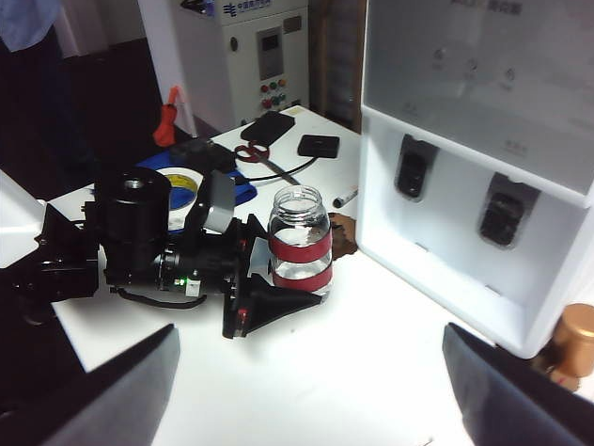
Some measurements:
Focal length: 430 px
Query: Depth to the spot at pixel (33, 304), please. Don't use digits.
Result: forty centimetres
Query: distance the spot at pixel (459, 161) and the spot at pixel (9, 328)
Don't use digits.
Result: one hundred fifty-eight centimetres
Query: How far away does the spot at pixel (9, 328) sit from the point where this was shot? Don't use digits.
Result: one hundred forty-five centimetres
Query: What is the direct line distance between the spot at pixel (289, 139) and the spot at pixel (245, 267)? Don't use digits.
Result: fifty-one centimetres
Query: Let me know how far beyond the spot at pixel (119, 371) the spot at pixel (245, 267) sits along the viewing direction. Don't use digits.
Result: thirty-three centimetres
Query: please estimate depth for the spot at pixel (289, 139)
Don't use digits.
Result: eighty-seven centimetres
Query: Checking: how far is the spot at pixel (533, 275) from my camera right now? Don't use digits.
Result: forty-four centimetres
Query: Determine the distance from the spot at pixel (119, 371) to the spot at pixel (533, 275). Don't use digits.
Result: forty-five centimetres
